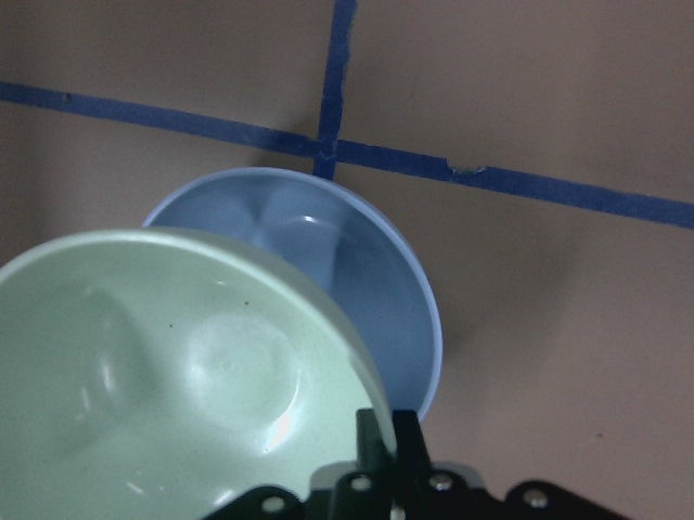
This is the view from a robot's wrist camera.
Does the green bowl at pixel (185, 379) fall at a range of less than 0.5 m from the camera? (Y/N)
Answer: Y
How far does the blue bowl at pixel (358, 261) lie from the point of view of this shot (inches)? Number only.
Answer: 9.1
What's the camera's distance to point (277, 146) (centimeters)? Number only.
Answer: 23.2
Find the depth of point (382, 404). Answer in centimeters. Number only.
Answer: 13.6
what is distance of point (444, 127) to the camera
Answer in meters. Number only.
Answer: 0.211
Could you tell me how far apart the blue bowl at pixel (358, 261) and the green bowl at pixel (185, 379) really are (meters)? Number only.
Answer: 0.089
